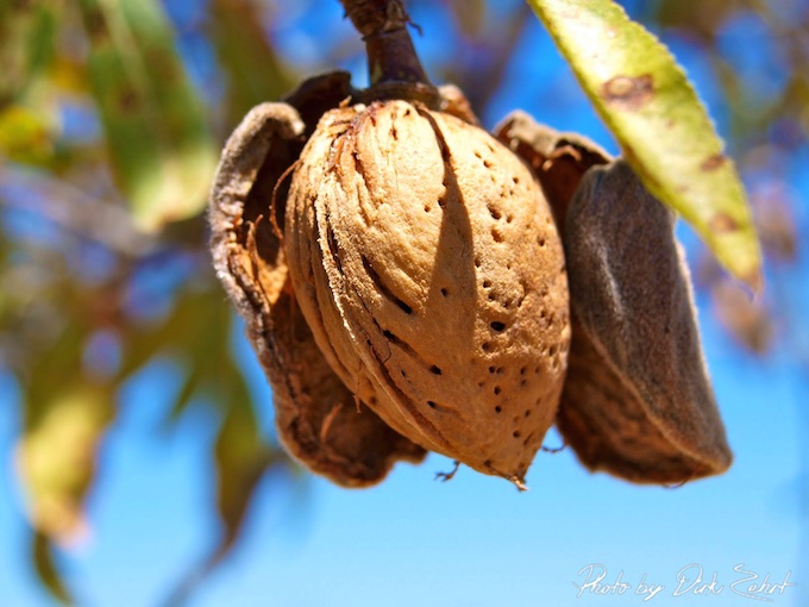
Operator: Which sits further from the lens, point <154, 162> or the almond in split hull?
Robot: point <154, 162>
Operator: What's the depth to point <420, 181>?
Robot: ~5 inches
Operator: Give an estimate of the distance between point <698, 405> and point <154, 162>.
Robot: ~3 inches
Operator: Point <681, 300>: more than 10 inches from the lens or not? Return a boolean.
Robot: false
Operator: I'd like the distance from the camera to point <698, 405>.
Robot: ~5 inches
